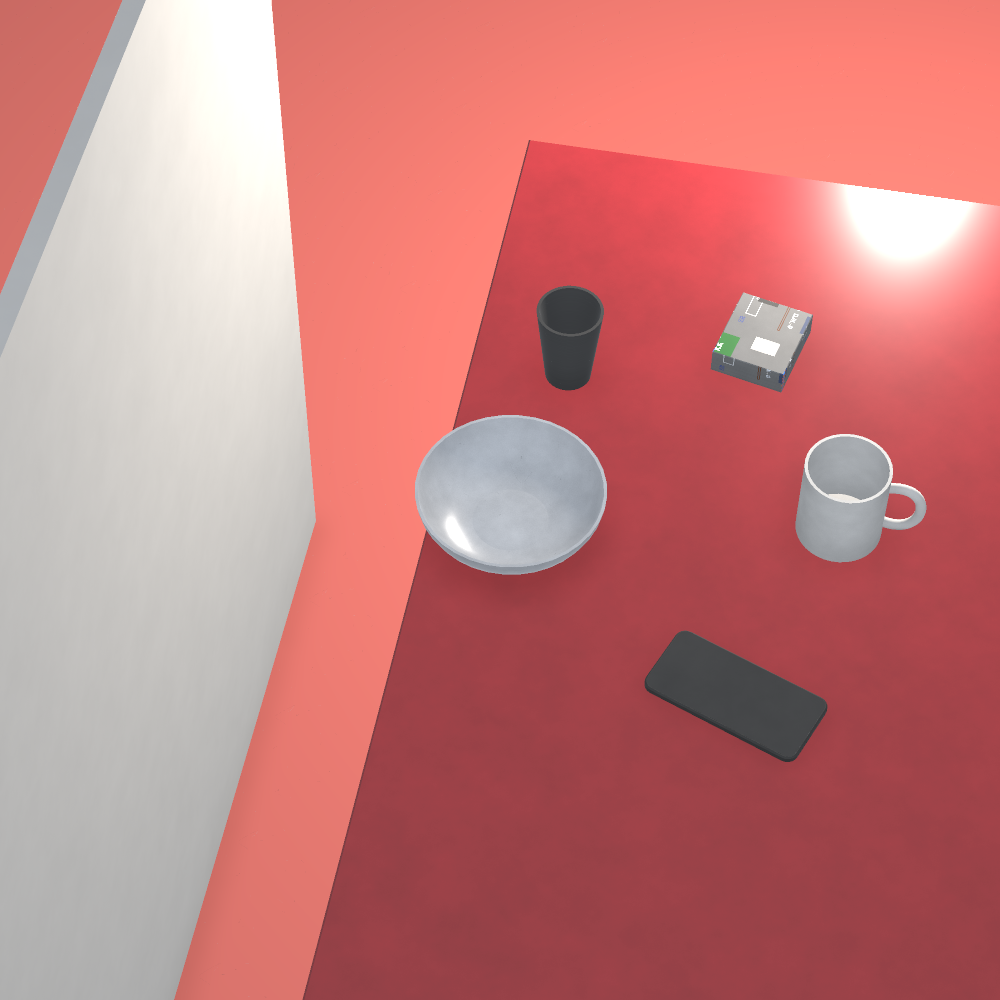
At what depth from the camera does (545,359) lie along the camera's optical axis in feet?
8.507

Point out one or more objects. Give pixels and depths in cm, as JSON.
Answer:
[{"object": "bowl", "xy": [510, 494], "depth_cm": 253.1}, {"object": "mug", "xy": [849, 498], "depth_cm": 252.9}]

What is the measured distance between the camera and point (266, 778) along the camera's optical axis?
127.37 inches

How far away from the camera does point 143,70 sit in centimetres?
231.3

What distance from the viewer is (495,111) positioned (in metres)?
3.947

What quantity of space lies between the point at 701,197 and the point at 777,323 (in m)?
0.214

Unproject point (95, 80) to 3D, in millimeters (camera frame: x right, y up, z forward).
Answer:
(-343, 355, 2224)

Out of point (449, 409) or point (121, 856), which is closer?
point (121, 856)

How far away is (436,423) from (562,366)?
1010 millimetres

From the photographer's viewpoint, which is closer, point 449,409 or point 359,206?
point 449,409

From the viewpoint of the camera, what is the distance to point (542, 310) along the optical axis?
257.0cm

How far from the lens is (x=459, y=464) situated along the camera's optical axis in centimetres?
253.1

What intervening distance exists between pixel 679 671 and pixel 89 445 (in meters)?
0.572

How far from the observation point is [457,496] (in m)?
2.523

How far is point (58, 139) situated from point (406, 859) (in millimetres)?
1916

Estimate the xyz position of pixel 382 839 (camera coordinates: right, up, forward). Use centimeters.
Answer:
(-10.3, -29.8, 230.3)

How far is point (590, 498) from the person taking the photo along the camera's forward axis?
2.501 m

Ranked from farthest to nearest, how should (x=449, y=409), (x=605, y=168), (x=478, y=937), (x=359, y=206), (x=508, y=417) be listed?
1. (x=359, y=206)
2. (x=449, y=409)
3. (x=605, y=168)
4. (x=508, y=417)
5. (x=478, y=937)
